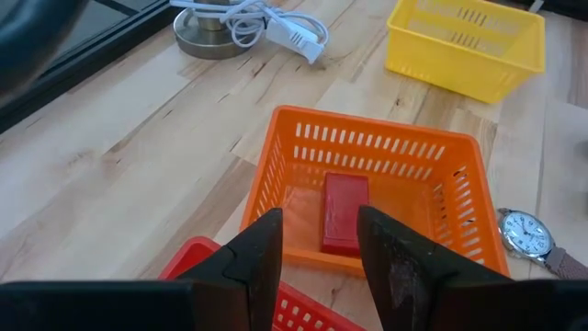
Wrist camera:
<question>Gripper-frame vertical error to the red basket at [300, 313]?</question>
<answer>Down: 7.0 cm</answer>
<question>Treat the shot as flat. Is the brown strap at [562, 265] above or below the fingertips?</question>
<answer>Below</answer>
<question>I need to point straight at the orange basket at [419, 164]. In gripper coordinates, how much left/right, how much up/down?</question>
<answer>Right: 9.2 cm, then down: 2.6 cm</answer>
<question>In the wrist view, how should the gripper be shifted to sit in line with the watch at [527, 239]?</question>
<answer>Right: 17.2 cm, then down: 7.6 cm</answer>
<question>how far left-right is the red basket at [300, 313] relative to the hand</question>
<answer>Left: 0.8 cm</answer>
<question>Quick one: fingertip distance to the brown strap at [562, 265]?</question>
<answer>23.1 cm</answer>
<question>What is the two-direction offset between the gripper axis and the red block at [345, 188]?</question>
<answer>Right: 2.9 cm, then down: 4.0 cm</answer>
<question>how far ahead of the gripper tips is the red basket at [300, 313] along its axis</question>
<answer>2.4 cm</answer>
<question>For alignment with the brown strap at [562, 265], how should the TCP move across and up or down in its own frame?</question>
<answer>Right: 19.3 cm, then down: 9.1 cm</answer>
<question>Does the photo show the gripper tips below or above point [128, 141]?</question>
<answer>Below</answer>
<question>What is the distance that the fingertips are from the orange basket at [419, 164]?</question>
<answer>16.7 cm</answer>
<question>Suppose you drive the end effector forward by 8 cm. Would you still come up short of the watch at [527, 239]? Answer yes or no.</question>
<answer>Yes</answer>
